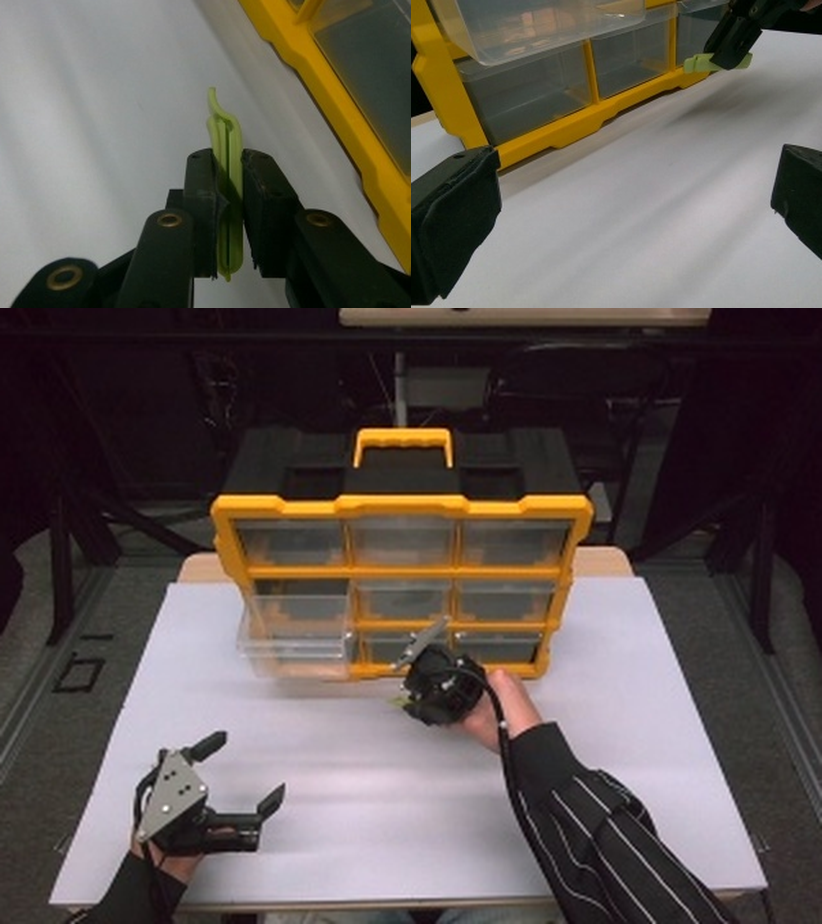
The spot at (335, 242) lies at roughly 6.2 cm from the camera.
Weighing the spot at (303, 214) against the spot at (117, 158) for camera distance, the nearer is the spot at (303, 214).
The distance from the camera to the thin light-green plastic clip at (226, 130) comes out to 8.7 cm.
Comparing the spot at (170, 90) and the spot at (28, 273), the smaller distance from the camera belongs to the spot at (28, 273).
